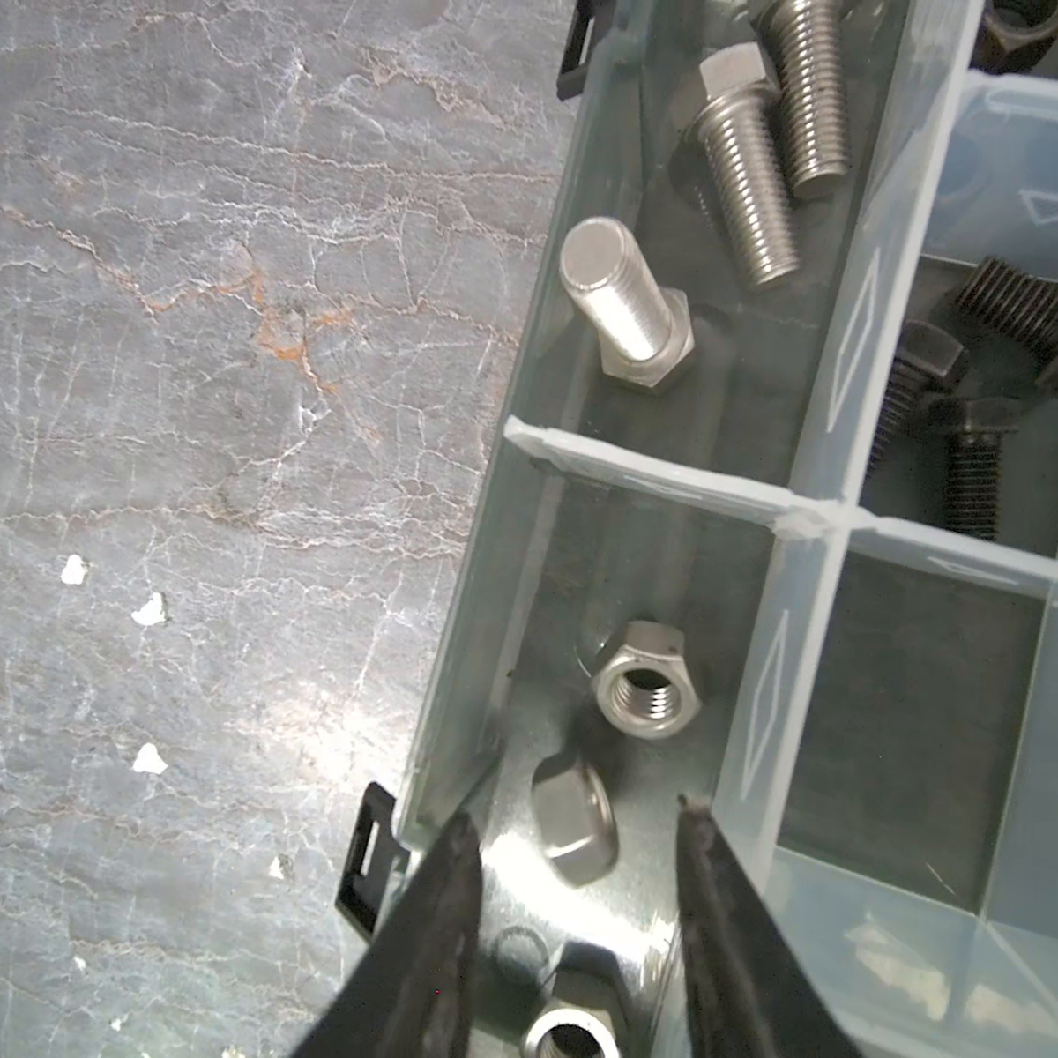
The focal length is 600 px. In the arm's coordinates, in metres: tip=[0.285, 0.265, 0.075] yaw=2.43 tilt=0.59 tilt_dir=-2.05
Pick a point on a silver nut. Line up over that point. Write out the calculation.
Silver nut: pixel (573, 830)
Where the gripper would land: (606, 749)
Offset right in the image ≈ -0.008 m
Offset up in the image ≈ -0.018 m
Image right, in the arm's axes = (cos(yaw), sin(yaw)) = (cos(2.43), sin(2.43)) = (-0.757, 0.653)
Image up, in the arm's axes = (-sin(yaw), cos(yaw)) = (-0.653, -0.757)
Move = offset right · image right + offset up · image up = -0.008 · (-0.757, 0.653) + (-0.018) · (-0.653, -0.757) = (0.018, 0.008) m
Goal = tip + move = (0.285, 0.265) + (0.018, 0.008) = (0.303, 0.273) m
Distance to move = √(0.018² + 0.008²) = 0.01970 m
Already lined up (within 0.02 m)? 0.01970 < 0.02, so yes
